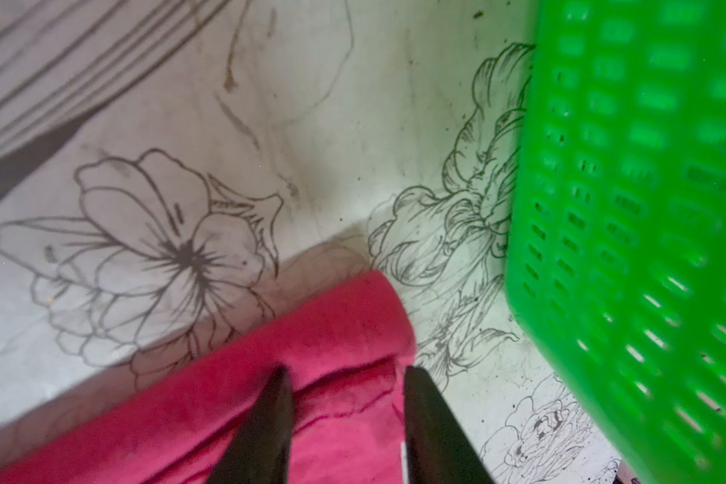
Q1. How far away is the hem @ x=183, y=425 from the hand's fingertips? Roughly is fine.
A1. ~43 millimeters

